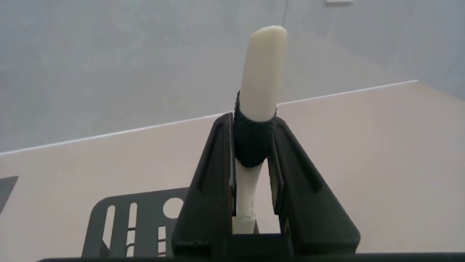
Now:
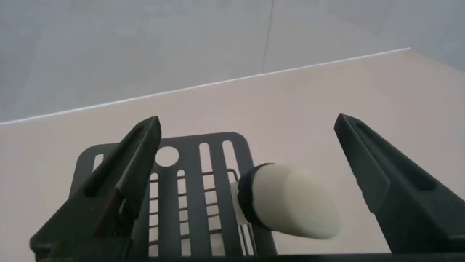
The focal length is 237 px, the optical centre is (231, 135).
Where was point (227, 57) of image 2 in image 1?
[236, 91]
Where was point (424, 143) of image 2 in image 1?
[434, 180]
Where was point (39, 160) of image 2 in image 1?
[55, 189]
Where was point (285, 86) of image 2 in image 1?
[292, 118]
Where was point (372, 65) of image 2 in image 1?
[379, 97]
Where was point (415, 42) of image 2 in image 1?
[422, 74]
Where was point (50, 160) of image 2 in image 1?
[65, 190]
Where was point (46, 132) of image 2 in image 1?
[64, 162]
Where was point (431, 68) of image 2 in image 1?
[439, 101]
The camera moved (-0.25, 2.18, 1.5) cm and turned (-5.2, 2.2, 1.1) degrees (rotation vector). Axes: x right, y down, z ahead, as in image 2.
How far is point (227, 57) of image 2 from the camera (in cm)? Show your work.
In image 1: (236, 91)
Lens distortion: small
Without the rotation = (236, 91) rotated by (5.2, -2.2, -1.1) degrees = (226, 68)
Parallax in y = 68 − 57 = 11 px
Pixels from centre = 68 − 135 = -67 px
Depth = (focal length × move down − pixels from centre × move ahead) / parallax = (237 × 2.18 − (-67) × 1.5) / 11 = (516.66 − (-100.5)) / 11 = 617.16 / 11 = 56.1 cm
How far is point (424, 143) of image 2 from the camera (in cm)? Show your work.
In image 1: (434, 180)
Lens distortion: small
Without the rotation = (434, 180) rotated by (5.2, -2.2, -1.1) degrees = (417, 153)
Parallax in y = 153 − 143 = 10 px
Pixels from centre = 153 − 135 = 18 px
Depth = (focal length × move down − pixels from centre × move ahead) / parallax = (237 × 2.18 − 18 × 1.5) / 10 = (516.66 − 27) / 10 = 489.66 / 10 = 49.0 cm
